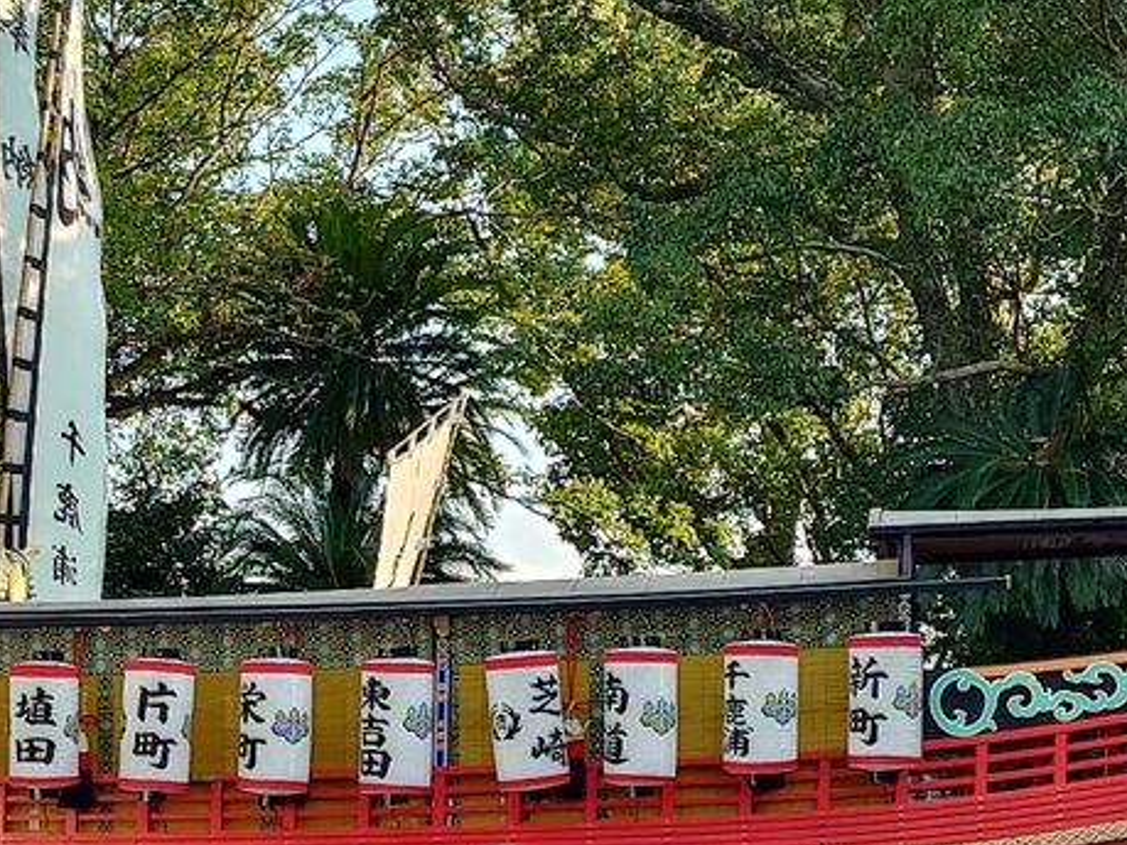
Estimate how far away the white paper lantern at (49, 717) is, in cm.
735.2
